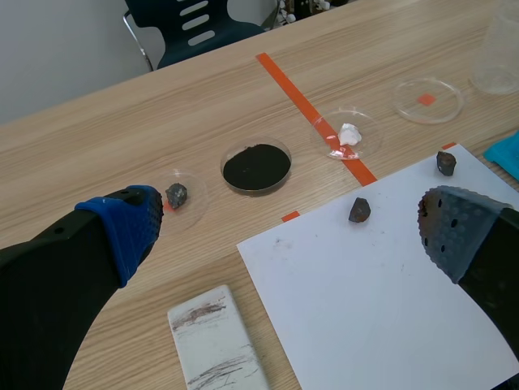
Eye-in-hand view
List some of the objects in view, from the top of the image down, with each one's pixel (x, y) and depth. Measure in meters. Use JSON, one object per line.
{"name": "dark chair", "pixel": [189, 28], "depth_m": 1.140}
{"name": "clear plastic cup", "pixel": [495, 67], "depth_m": 0.408}
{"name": "petri dish", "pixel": [427, 100], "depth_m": 0.440}
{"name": "petri dish", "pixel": [324, 131], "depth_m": 0.428}
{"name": "white mineral piece", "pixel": [349, 134], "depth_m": 0.401}
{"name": "dark rock", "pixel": [446, 162], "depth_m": 0.353}
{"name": "petri dish", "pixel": [259, 165], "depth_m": 0.404}
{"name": "black powder", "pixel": [260, 166], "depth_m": 0.402}
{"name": "dark rock", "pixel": [177, 194], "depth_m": 0.372}
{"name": "dark rock", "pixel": [360, 211], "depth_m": 0.332}
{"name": "petri dish", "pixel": [173, 222], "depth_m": 0.372}
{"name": "white paper sheet", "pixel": [349, 288], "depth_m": 0.303}

